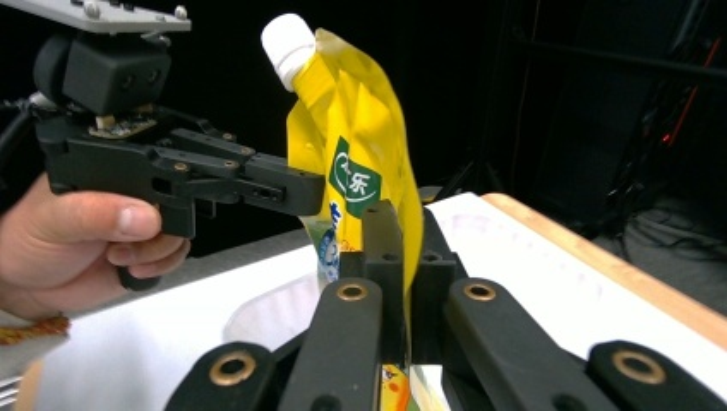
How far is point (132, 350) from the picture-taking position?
315 mm

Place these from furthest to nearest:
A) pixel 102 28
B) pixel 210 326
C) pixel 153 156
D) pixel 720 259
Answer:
pixel 720 259
pixel 210 326
pixel 153 156
pixel 102 28

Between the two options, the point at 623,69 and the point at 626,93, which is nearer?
the point at 623,69

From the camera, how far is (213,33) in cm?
90.9

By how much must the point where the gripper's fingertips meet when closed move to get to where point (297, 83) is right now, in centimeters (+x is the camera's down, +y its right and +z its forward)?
(-6.1, -3.6, 4.6)

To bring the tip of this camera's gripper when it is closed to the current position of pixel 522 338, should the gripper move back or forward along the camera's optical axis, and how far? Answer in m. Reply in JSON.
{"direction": "back", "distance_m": 0.057}

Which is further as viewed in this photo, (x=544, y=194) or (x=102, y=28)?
(x=544, y=194)

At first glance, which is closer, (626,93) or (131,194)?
(131,194)

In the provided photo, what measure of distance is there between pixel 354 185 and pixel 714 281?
5.635 feet

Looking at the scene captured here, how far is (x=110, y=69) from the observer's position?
15.8 cm

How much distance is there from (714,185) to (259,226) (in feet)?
5.71

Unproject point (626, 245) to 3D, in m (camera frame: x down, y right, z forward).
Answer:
(0.153, 1.038, 1.446)

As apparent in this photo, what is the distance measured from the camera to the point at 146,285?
8.97 inches

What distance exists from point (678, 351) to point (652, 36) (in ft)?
3.94

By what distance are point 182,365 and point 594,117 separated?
143.2 cm

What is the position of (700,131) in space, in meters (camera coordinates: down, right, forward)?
(-0.310, 1.383, 1.509)

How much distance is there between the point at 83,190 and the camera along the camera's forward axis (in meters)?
0.17

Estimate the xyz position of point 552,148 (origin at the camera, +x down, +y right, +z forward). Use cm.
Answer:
(-21.9, 71.5, 138.7)

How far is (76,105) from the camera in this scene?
17.9cm

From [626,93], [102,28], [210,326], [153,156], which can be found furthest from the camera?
[626,93]

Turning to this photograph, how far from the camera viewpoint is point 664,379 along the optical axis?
4.8cm

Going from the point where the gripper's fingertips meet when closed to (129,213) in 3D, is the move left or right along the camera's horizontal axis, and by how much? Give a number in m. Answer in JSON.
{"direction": "left", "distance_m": 0.116}

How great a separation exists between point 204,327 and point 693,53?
6.317 ft

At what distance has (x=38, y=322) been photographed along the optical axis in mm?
224

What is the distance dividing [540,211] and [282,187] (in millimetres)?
1542

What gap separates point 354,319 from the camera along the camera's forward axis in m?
0.06

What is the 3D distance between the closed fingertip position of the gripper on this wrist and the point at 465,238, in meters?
0.37
